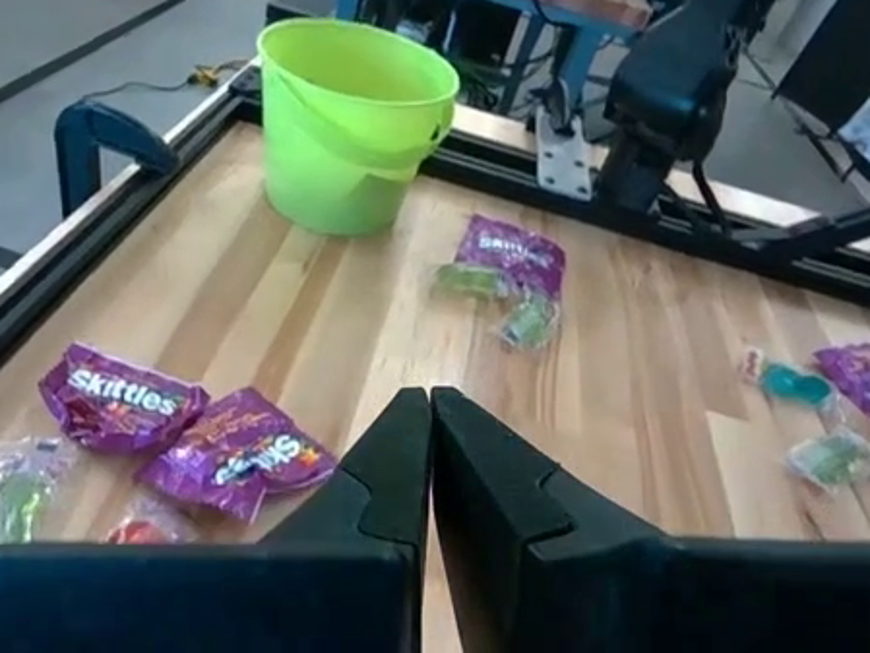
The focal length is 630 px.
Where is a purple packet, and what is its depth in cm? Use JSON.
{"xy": [124, 409], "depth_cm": 31.5}
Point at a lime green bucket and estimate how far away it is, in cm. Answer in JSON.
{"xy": [322, 132], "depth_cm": 41.3}
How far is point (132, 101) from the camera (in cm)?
238.0
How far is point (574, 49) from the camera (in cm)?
148.8
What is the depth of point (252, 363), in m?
0.368
